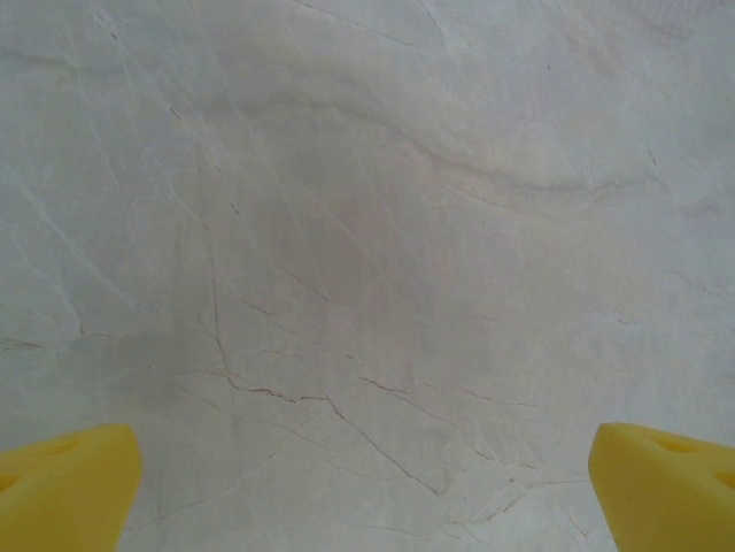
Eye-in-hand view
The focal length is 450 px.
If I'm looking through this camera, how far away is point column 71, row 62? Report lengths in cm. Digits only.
14.7

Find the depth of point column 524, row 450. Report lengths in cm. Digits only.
19.6

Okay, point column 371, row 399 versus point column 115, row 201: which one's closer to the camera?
point column 115, row 201

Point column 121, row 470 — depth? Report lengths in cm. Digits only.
8.7

